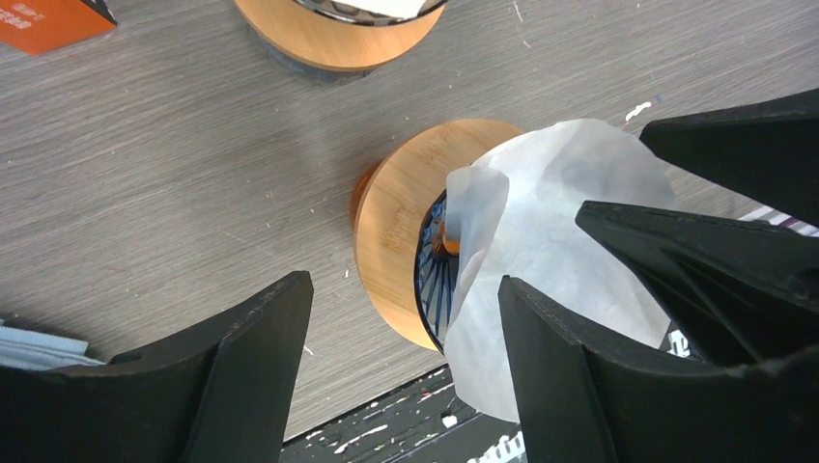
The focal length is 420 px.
Q1. How far are you from the orange box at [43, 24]? Measure from the fingertips. Roughly is fine. Answer in a sentence.
A1. It's 247 millimeters.

